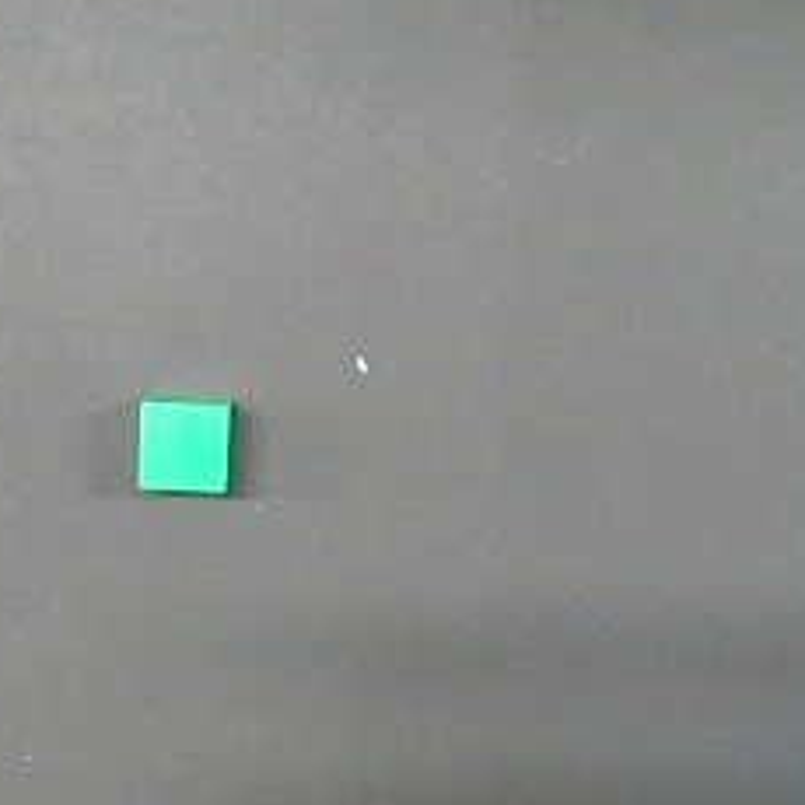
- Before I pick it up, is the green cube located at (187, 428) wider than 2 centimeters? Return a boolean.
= True
